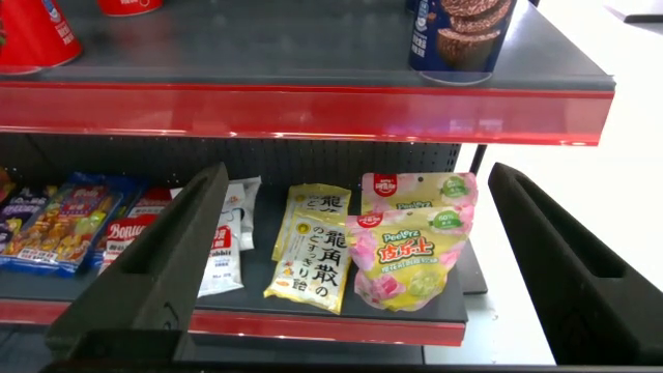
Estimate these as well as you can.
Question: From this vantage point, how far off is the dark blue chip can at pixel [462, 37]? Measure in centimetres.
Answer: 22.4 cm

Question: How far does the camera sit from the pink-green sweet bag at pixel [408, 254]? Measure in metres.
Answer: 0.507 m

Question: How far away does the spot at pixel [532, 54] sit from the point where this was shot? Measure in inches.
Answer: 10.8 in

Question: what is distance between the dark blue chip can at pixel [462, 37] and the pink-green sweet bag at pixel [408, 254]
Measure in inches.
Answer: 13.7 in

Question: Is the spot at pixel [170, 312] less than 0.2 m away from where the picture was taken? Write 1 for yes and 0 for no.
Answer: 1

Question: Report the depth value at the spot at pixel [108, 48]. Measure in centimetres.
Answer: 31.0 cm

